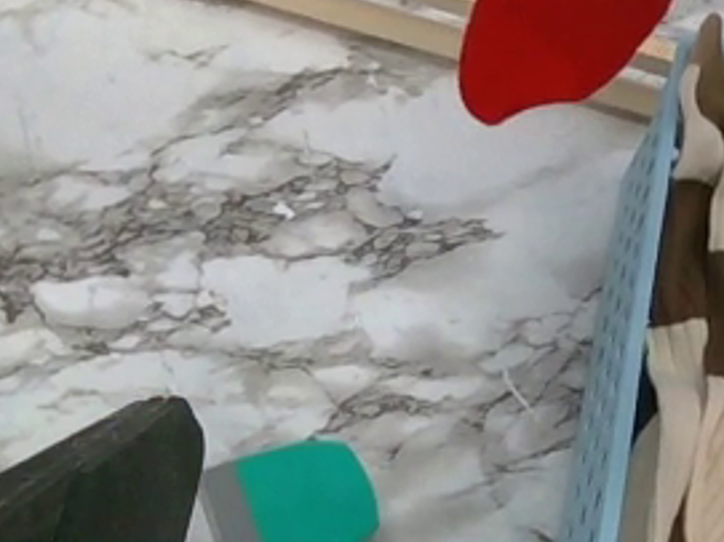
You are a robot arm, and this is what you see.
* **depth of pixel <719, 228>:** 405 millimetres
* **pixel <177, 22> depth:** 485 millimetres
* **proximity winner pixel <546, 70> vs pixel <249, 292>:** pixel <546, 70>
